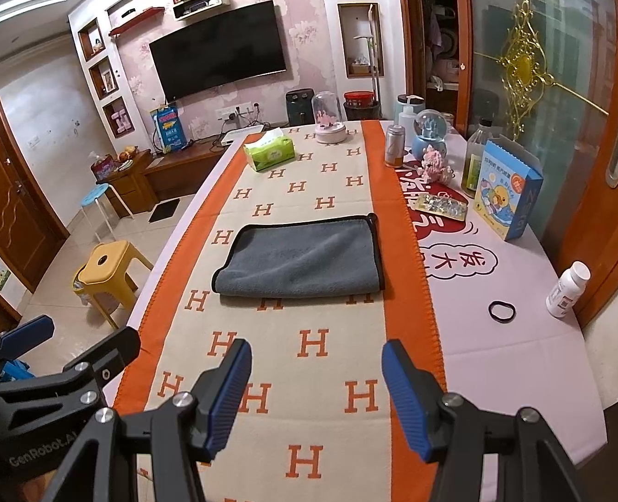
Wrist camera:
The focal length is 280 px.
Camera-wise, pixel (138, 197) or pixel (382, 44), which is closer? Answer: Pixel (382, 44).
What's the distance to pixel (333, 367) from the camera position? Answer: Approximately 373 mm.
what is distance of pixel (123, 260) to the camera Answer: Approximately 1194 mm.
Work out how far pixel (304, 460) is from the camera's viewpoint. Answer: Approximately 282 mm.
